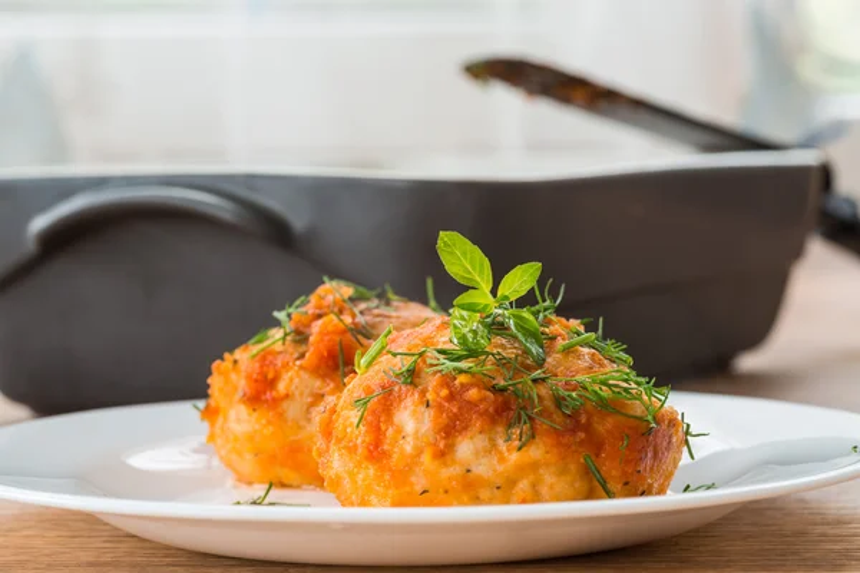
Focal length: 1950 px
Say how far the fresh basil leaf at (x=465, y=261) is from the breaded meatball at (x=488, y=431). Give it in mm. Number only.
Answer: 45
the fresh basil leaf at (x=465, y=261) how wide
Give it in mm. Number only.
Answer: 9
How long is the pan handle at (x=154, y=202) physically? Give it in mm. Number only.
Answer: 82
